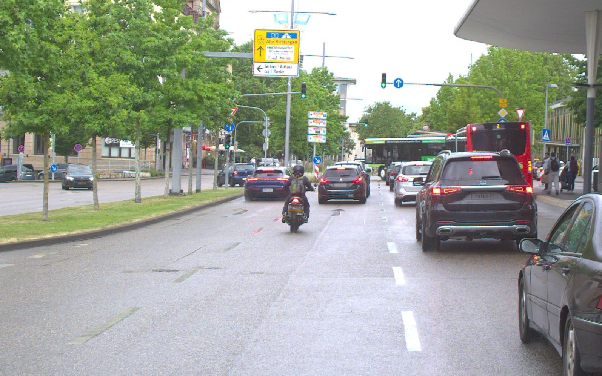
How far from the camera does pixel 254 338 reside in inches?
478

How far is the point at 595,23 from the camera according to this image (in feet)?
174

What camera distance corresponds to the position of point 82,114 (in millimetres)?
38303

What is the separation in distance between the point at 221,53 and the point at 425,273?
35.5 metres

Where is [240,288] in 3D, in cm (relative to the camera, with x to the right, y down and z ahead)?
(-79, 133, 1713)

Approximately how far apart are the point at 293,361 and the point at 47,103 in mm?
22337

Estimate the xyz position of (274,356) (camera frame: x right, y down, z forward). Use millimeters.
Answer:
(-221, 1417, 10913)

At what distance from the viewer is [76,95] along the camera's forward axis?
3170 cm

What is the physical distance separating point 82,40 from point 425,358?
2226 cm

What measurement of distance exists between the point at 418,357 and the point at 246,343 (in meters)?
1.67

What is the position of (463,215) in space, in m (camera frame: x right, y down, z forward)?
(2.78, 0.47, 22.11)

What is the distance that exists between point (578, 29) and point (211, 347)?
45.9 metres

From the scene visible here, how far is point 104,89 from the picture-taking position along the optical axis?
33.0m

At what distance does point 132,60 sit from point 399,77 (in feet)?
116

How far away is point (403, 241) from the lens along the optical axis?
26.5m

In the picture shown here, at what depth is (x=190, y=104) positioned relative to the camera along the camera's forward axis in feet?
167

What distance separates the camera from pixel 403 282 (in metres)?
17.6

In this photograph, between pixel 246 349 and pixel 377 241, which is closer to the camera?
pixel 246 349

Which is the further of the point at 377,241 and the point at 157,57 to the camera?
the point at 157,57

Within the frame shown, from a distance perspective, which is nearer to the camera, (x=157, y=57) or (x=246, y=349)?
(x=246, y=349)

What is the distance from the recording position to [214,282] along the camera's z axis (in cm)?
1770

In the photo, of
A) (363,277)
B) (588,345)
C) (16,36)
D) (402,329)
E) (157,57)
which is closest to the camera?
(588,345)

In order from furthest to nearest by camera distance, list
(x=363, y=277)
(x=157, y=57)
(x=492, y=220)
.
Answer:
(x=157, y=57) > (x=492, y=220) > (x=363, y=277)
